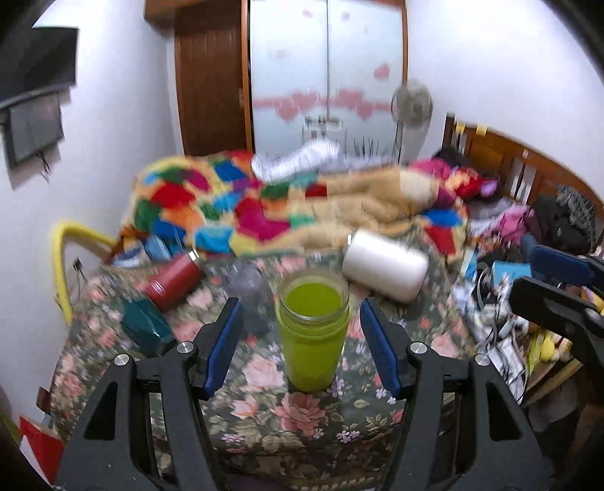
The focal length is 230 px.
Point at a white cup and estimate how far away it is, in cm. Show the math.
Location: (385, 264)
Edges: (373, 291), (394, 240)
Size in the image = √((394 - 373)² + (291 - 240)²) = 55 px
True size ≈ 8.9 cm
Depth = focal length × true size / size in the image = 230 × 8.9 / 55 = 37.2 cm
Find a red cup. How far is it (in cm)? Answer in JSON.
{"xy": [174, 280], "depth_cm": 35.4}
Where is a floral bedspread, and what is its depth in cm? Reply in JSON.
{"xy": [264, 416], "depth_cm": 23.0}
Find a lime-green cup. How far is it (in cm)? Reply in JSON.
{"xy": [313, 332], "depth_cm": 15.9}
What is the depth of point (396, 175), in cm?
72.9
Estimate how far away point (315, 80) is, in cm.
173.6
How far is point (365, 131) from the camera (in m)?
2.043
